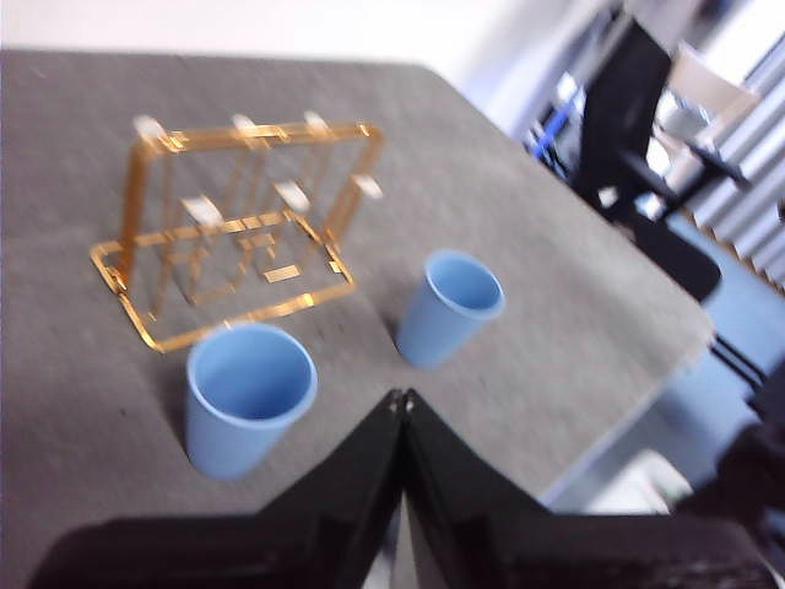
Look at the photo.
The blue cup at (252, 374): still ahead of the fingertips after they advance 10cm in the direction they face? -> yes
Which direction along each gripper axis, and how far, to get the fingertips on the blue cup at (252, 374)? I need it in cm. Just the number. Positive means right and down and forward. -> -11.5, 13.5, 26.4
